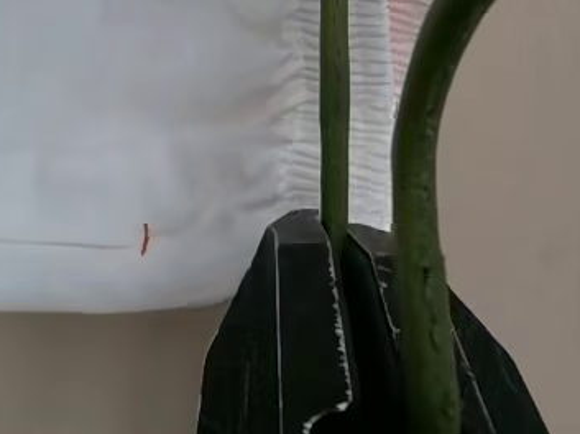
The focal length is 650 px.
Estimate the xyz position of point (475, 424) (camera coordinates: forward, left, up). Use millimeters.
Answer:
(59, -17, -19)

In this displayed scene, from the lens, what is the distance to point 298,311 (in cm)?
6.6

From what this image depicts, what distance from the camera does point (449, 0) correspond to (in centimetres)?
5.9

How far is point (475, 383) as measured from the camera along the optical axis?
0.06 m

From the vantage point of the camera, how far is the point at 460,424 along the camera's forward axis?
0.195 ft

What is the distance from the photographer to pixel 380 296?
0.07 metres

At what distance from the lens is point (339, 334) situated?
0.06 m

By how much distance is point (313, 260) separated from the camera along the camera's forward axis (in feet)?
0.24

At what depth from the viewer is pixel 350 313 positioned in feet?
0.24

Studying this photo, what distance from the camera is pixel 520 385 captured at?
0.206ft
